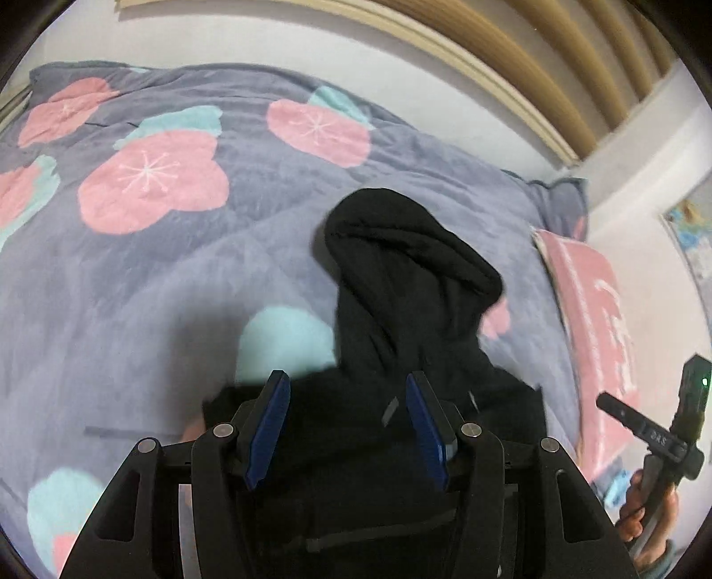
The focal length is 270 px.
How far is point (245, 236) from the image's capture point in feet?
1.00

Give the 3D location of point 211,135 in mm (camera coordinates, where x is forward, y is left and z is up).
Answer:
(333, 221, 265)

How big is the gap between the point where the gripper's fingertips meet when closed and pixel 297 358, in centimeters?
15.6

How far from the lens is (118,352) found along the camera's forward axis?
0.632 ft

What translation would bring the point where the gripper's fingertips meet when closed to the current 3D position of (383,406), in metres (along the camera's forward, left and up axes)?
(0.142, -0.034, -0.075)

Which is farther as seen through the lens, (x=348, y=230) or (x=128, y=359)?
(x=348, y=230)

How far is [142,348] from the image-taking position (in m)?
0.21

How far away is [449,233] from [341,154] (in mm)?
247

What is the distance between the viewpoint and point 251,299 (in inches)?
10.96

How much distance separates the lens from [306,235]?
34.4 centimetres

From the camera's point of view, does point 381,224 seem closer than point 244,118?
Yes

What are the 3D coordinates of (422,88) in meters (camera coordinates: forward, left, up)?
(0.490, -0.172, 0.509)

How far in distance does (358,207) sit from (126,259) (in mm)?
278

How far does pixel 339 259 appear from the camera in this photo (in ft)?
0.98

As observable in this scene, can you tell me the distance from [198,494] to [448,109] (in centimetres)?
78.4

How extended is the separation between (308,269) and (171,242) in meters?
0.17

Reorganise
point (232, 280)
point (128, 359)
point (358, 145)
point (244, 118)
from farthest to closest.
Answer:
point (358, 145)
point (244, 118)
point (232, 280)
point (128, 359)

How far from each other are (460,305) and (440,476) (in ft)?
1.10

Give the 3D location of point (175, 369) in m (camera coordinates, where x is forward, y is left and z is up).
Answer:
(0.216, 0.167, -0.063)

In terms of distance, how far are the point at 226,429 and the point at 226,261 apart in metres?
0.25

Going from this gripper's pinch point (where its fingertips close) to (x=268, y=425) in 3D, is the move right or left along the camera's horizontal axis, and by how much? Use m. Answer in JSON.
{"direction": "left", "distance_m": 0.027}

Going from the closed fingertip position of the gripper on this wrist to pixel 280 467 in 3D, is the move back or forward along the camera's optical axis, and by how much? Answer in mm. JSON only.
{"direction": "forward", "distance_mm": 75}

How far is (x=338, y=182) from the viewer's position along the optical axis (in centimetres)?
40.9

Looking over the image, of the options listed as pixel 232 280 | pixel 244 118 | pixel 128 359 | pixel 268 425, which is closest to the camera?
pixel 268 425

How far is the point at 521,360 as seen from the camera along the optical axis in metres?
0.43

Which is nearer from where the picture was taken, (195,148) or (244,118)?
(195,148)

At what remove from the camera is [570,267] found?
0.55 meters
